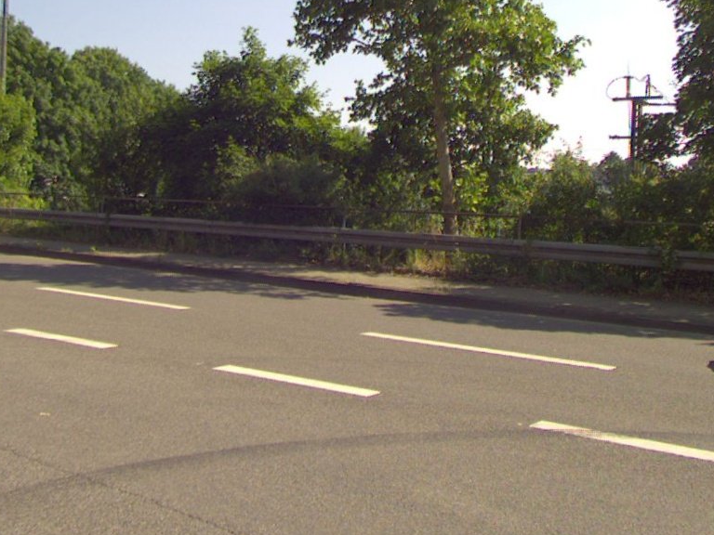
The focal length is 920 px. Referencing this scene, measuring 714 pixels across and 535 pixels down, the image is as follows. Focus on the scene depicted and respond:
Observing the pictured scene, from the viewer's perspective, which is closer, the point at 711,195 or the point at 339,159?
the point at 711,195

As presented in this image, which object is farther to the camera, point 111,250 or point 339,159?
point 339,159

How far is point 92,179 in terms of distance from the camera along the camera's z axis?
25629mm

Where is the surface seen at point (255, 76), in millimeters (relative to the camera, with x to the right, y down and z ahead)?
(-2559, -4584, 22681)

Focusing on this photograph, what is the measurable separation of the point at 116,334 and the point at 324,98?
52.6ft

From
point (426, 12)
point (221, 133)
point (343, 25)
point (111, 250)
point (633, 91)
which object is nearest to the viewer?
point (426, 12)

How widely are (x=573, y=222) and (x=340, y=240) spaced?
4.90m

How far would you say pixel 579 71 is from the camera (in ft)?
58.2

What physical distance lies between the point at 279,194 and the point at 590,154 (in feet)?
22.7

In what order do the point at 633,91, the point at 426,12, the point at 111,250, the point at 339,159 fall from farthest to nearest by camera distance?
the point at 633,91
the point at 339,159
the point at 111,250
the point at 426,12

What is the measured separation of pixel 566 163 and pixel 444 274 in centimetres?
306

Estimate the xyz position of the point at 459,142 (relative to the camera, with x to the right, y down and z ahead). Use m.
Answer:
(2.52, -3.00, 23.08)

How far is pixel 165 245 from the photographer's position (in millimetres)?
22182

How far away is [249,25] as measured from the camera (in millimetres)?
23648

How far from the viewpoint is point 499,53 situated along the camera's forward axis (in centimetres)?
1988

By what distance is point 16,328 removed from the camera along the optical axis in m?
9.65

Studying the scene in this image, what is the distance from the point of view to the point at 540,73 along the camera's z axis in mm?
20177

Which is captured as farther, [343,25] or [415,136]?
[415,136]

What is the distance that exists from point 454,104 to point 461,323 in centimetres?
1248

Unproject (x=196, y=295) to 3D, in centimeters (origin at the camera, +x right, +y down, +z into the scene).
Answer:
(-249, 42, 1420)

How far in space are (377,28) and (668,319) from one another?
8.65 metres

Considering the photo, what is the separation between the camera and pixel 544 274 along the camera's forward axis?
1683cm

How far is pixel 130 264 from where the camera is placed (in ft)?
65.1
